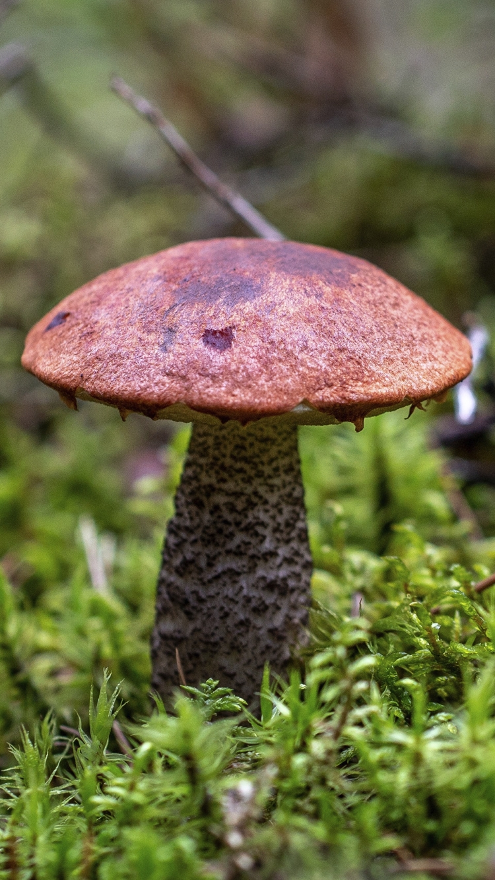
closer one (the mushroom stem at (233, 559), the thin twig at (198, 165)): mushroom stem
the thin twig at (198, 165) grasp width (inches): 0.2
width of the mushroom stem at (233, 559) (inches): 1.3
the thin twig at (198, 165) / the mushroom stem at (233, 559) distance (inches): 5.0
